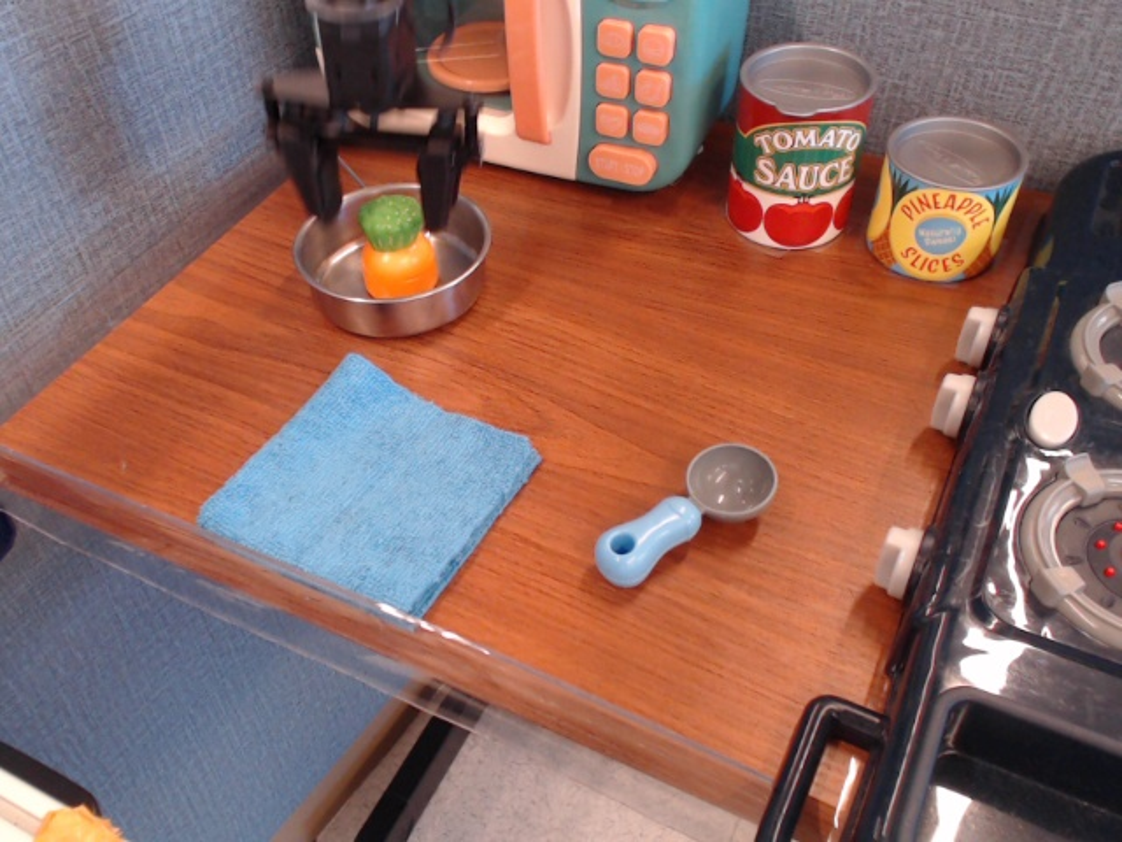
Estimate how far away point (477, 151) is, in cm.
47.8
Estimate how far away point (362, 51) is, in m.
0.446
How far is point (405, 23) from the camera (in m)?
0.468
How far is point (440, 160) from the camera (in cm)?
47.3
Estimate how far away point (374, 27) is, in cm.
43.7
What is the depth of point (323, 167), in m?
0.500
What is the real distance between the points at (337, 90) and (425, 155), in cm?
4.6
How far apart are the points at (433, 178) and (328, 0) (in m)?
0.086
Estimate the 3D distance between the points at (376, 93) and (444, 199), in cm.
5.6
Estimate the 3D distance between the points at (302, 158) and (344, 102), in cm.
3.6
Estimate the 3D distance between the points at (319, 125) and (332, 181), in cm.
3.4
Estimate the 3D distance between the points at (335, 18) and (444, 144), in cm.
7.0
